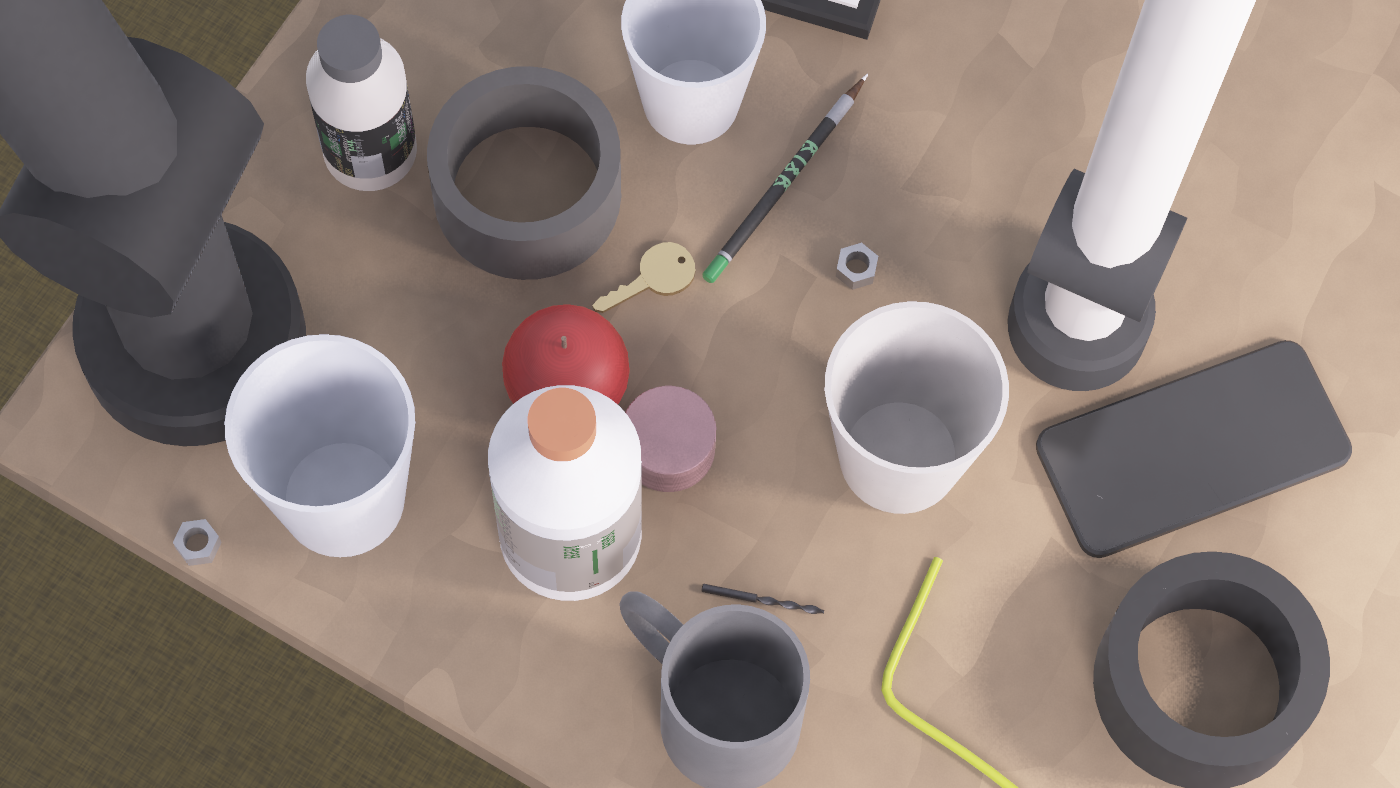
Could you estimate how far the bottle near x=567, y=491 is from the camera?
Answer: about 128cm
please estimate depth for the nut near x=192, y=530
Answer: about 140cm
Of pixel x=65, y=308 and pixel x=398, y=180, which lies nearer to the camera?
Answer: pixel x=398, y=180
